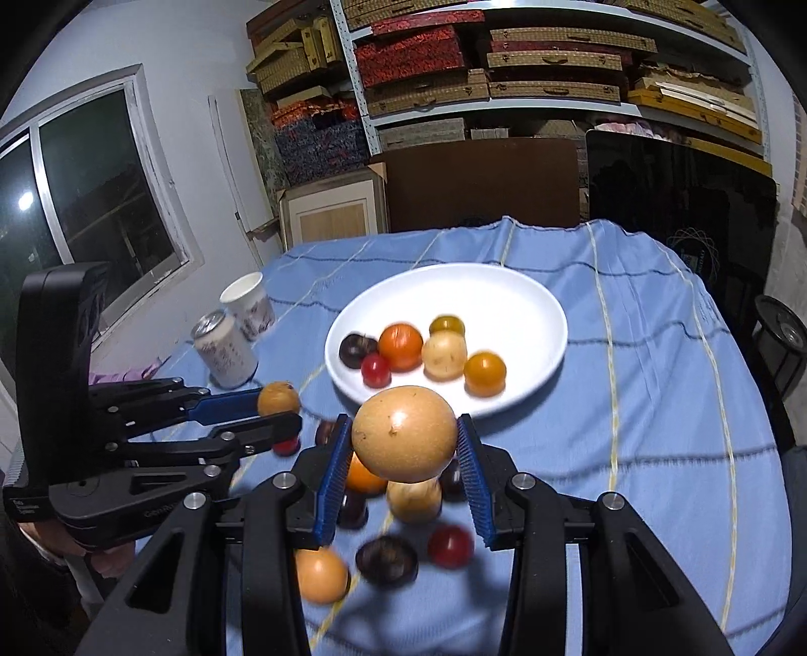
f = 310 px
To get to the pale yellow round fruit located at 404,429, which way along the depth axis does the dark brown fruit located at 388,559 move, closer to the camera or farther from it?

closer

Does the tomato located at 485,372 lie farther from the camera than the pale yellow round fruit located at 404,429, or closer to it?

farther

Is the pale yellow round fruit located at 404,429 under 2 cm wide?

no

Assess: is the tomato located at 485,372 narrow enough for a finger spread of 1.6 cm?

no

